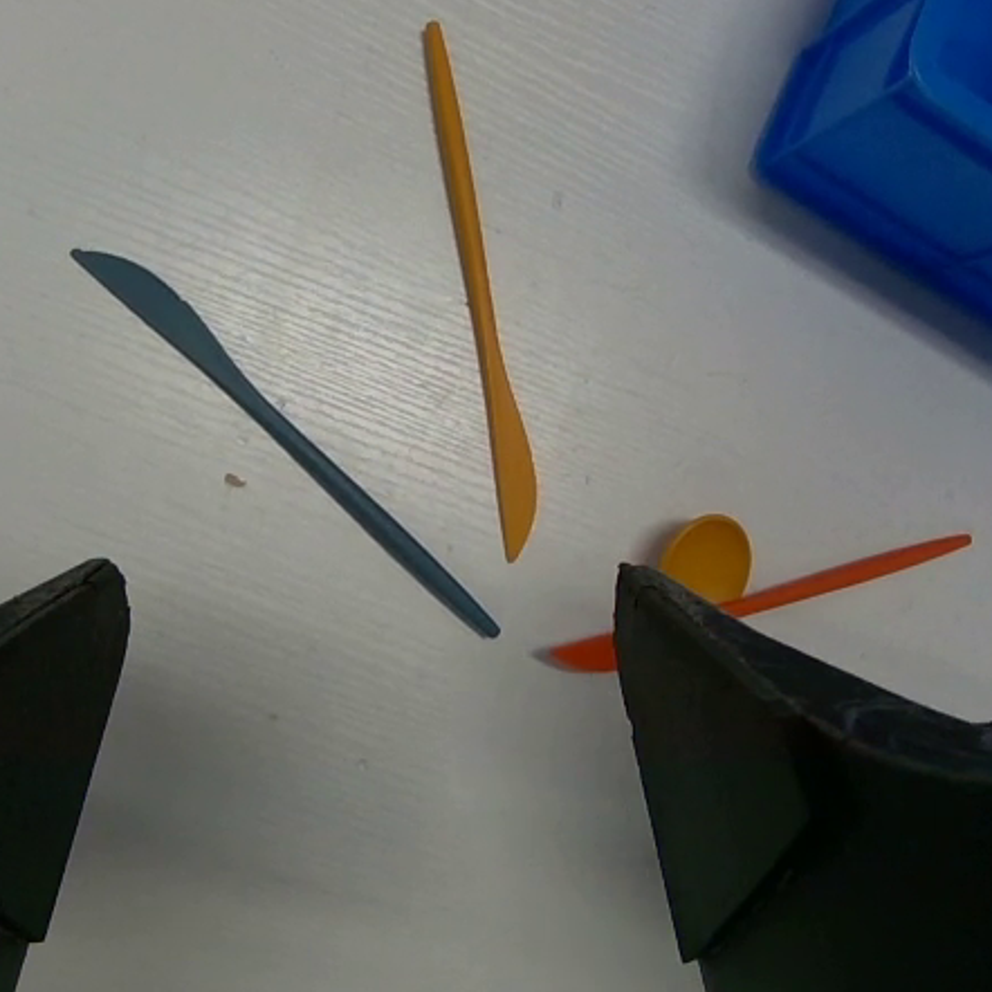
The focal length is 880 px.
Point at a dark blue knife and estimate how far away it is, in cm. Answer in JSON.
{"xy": [286, 436], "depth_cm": 29.3}
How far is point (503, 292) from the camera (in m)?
0.313
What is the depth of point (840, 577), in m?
0.340
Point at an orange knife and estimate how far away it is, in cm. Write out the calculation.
Pixel: (483, 299)
Endpoints: (440, 26), (525, 544)
Span in pixels = sqrt((525 - 440)^2 + (544 - 26)^2) = 525 px
Physical span: about 18.4 cm
Depth = focal length * physical span / span in pixels = 880 * 18.4 / 525 = 30.8 cm
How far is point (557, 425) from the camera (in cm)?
31.6
